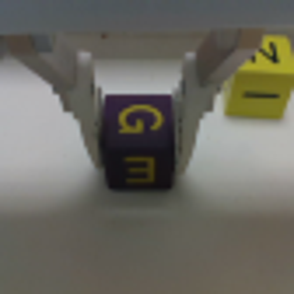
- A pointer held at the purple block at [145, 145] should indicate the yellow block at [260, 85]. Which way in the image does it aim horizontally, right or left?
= right
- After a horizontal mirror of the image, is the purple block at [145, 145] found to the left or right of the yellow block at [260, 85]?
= right
